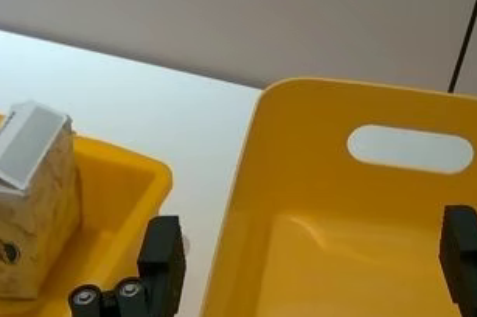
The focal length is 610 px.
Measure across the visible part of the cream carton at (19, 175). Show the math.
True span ≈ 11.3 cm
Opposite edges: (11, 107), (34, 297)
Span in pixels = √((34 - 11)² + (297 - 107)²) = 191 px
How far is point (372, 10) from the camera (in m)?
0.48
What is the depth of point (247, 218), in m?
0.36
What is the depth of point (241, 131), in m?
0.51
